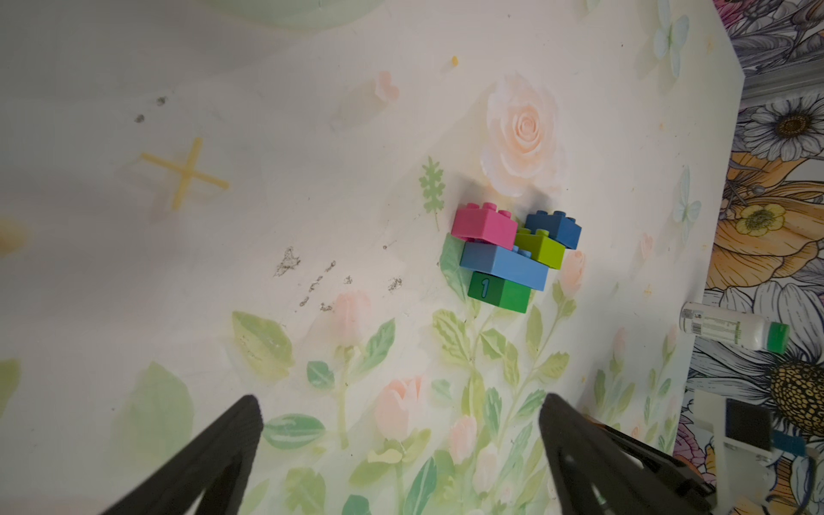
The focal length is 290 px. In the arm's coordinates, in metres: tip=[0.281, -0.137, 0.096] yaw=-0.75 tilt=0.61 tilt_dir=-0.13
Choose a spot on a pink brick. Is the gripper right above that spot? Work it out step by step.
Pink brick: pixel (482, 224)
Spot straight below the gripper: (329, 321)
Gap right in the image ≈ 0.097 m
Gap up in the image ≈ 0.052 m
Image right, in the arm's axes = (cos(yaw), sin(yaw)) = (cos(-0.75), sin(-0.75)) = (0.732, -0.682)
Image up, in the arm's axes = (-sin(yaw), cos(yaw)) = (0.682, 0.732)
Move = gap right × image right + gap up × image up = 0.097 × (0.732, -0.682) + 0.052 × (0.682, 0.732) = (0.106, -0.028) m
Target = tip + move = (0.281, -0.137) + (0.106, -0.028) = (0.387, -0.165) m
Length of the move = √(0.106² + (-0.028)²) = 0.110 m
Lined up (within 0.02 m)? 0.110 ≥ 0.02, so no
